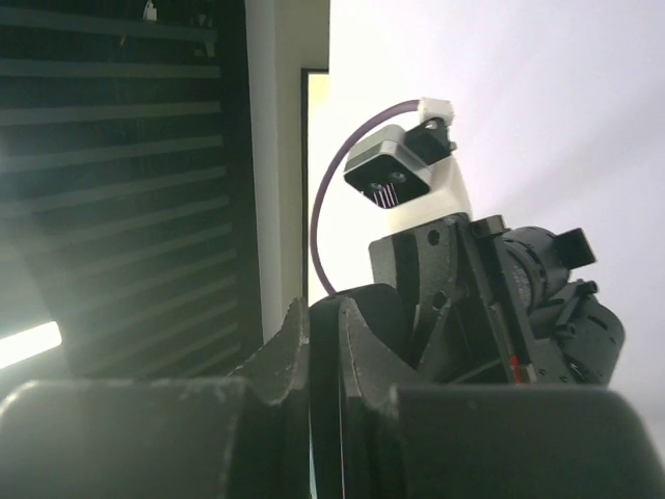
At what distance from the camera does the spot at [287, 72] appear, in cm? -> Roughly 290.0 cm
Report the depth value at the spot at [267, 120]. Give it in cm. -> Roughly 294.6 cm
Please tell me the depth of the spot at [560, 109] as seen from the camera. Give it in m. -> Roughly 0.566 m
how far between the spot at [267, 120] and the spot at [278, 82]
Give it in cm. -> Roughly 27.2 cm
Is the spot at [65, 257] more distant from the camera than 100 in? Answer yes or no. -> No
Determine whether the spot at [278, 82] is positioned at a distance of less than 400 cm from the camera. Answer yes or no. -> Yes
